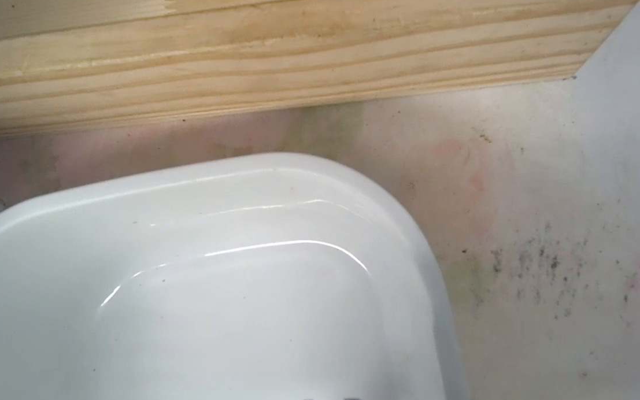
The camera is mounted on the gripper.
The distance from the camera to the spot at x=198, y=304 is 17.0 cm.
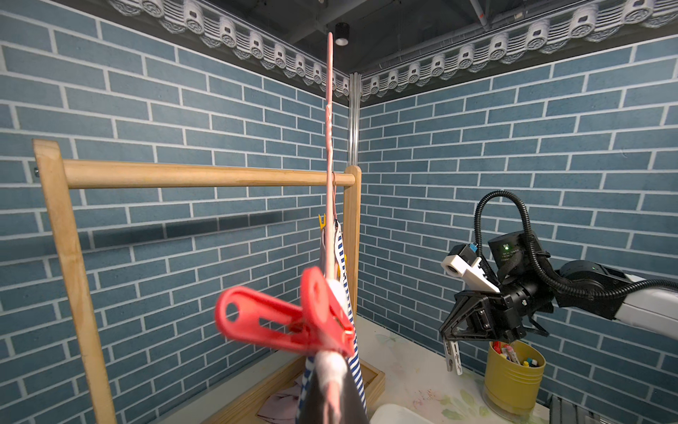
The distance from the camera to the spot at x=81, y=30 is 41.9 cm.
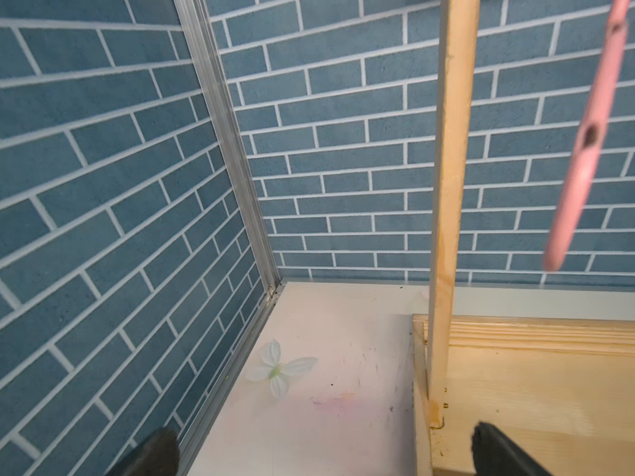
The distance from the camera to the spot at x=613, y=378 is 37.0 cm.
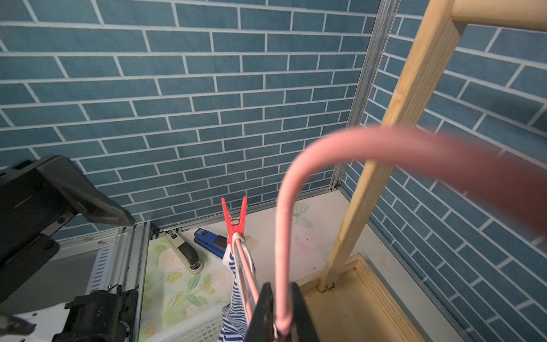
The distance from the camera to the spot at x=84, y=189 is 15.7 cm.
